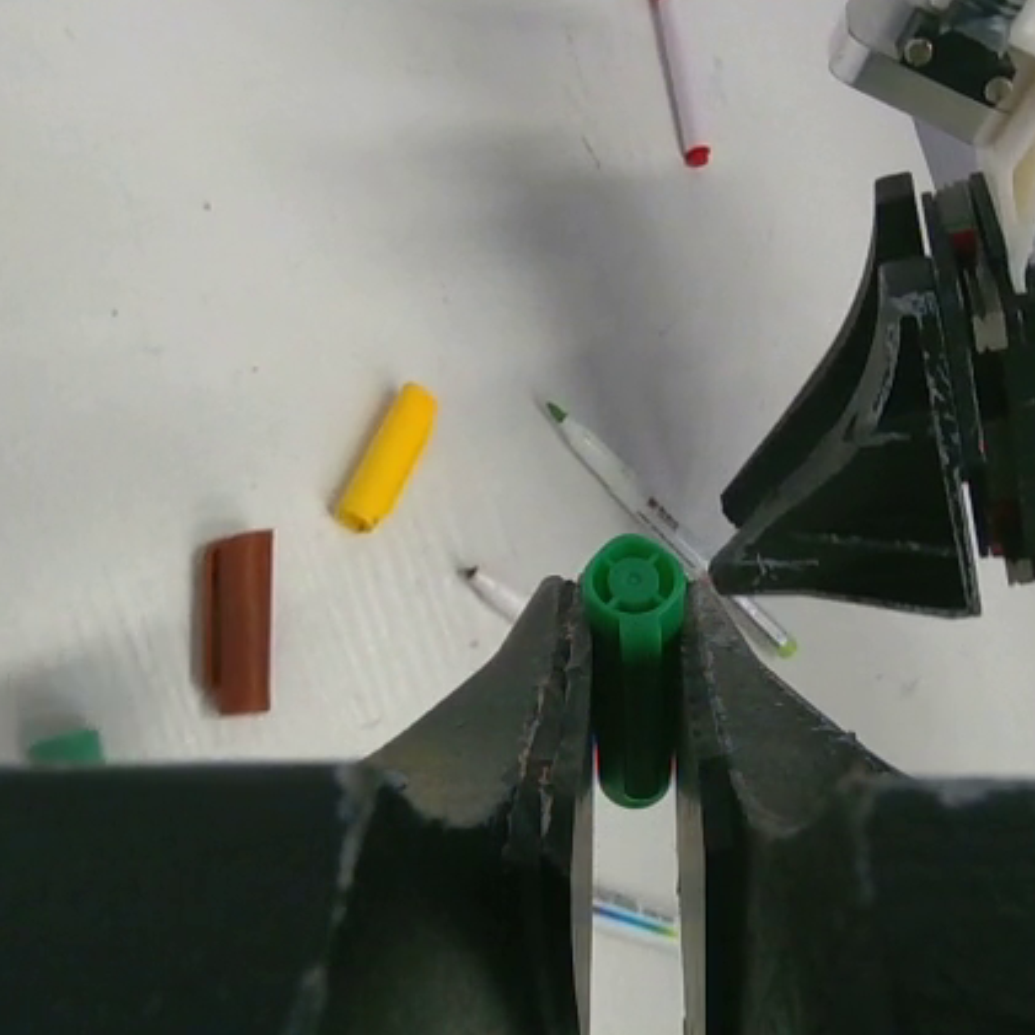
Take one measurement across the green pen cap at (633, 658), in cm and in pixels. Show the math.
Actual size ~ 3.7 cm
Edges: (633, 534), (633, 807)
Apparent size = 807 - 534 = 273 px
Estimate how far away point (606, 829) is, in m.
0.285
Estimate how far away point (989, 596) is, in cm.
50.0
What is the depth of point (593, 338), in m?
0.326
